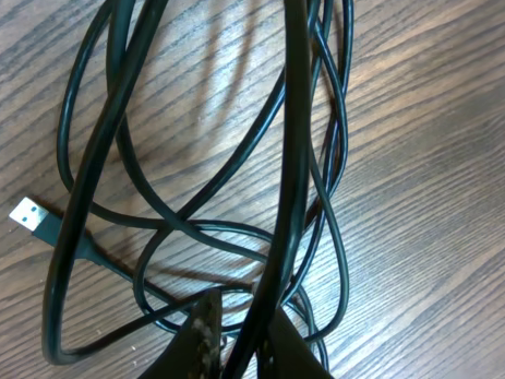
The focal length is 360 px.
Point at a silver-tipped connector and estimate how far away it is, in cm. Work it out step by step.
Pixel: (28, 214)
Edges: (17, 206), (41, 222)
Size in pixels = sqrt((41 - 17)^2 + (222 - 206)^2) = 29 px
Physical size ≈ 1.3 cm
Distance = focal length * physical size / size in pixels = 360 * 1.3 / 29 = 16.1 cm
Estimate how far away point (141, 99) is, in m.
0.171
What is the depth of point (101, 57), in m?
0.162
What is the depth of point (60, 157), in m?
0.167
